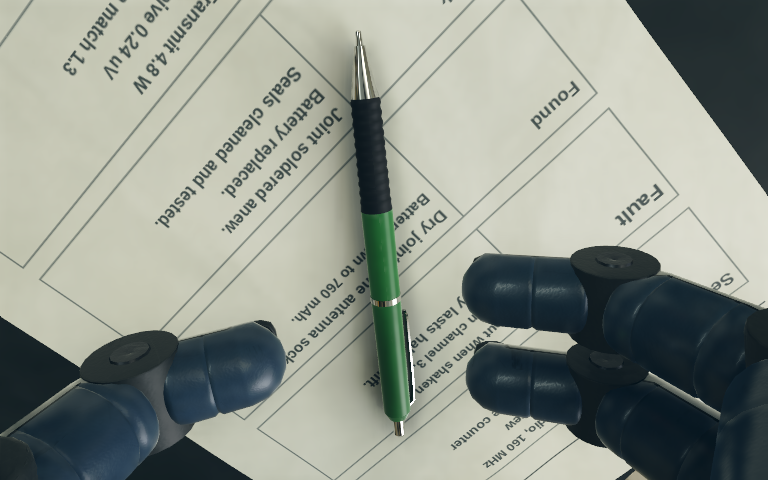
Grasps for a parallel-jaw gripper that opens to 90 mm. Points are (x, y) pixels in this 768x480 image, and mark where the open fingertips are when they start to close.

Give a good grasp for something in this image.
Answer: [[332, 266], [430, 256]]

